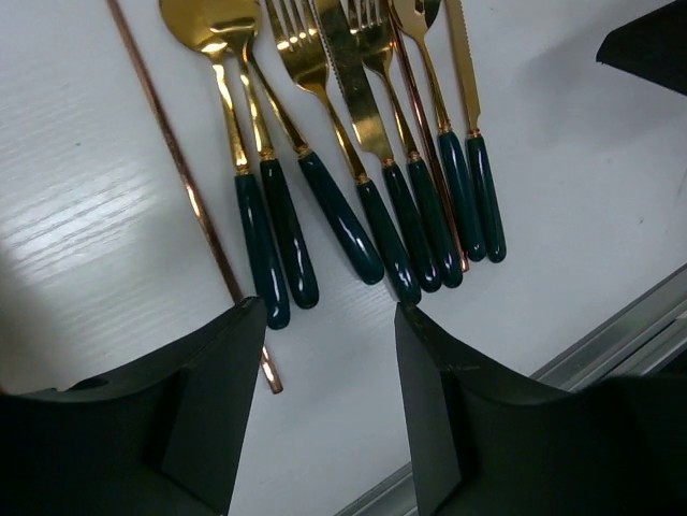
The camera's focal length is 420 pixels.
1. If the aim is to nudge the spoon located at (183, 15) so it ends up nearer the fork located at (370, 27), should the gripper contact the spoon located at (183, 15) on its left or right side from the camera's perspective?
left
2. During a right-to-left gripper sweep in the camera's view, is the spoon located at (183, 15) reached before or after the gripper's present spot?
after
